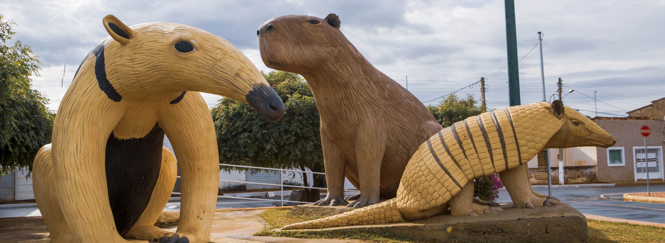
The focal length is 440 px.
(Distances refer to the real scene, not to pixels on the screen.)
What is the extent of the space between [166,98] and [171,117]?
0.14 metres

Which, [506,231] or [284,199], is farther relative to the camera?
[284,199]

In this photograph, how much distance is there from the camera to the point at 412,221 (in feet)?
13.8

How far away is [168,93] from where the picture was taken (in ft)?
7.60

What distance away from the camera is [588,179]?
76.1ft

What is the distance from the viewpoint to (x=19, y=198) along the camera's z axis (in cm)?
1922

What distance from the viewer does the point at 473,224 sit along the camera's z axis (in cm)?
385

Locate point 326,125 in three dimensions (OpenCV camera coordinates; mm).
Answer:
(-76, 50, 5242)

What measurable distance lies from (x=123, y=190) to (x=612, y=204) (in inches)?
455

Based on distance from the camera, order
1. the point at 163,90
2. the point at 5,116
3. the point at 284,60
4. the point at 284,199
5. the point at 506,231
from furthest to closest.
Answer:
the point at 284,199 > the point at 5,116 > the point at 284,60 > the point at 506,231 > the point at 163,90

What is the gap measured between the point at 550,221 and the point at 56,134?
11.8ft

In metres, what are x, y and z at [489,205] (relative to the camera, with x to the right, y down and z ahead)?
(1.62, 0.87, 4.54)

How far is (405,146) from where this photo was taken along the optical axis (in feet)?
16.4

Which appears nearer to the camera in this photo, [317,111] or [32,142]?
[32,142]

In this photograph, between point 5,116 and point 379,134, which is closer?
point 379,134

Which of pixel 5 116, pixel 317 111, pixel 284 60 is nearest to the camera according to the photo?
pixel 284 60

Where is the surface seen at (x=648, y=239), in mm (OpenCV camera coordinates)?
(3029, 1133, 4215)

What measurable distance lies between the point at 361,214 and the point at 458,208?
0.94 meters

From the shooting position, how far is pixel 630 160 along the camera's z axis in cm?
2262

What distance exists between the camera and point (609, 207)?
9828 millimetres

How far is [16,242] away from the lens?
274 cm

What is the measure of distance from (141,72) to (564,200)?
13800 mm

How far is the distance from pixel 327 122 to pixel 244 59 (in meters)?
3.03
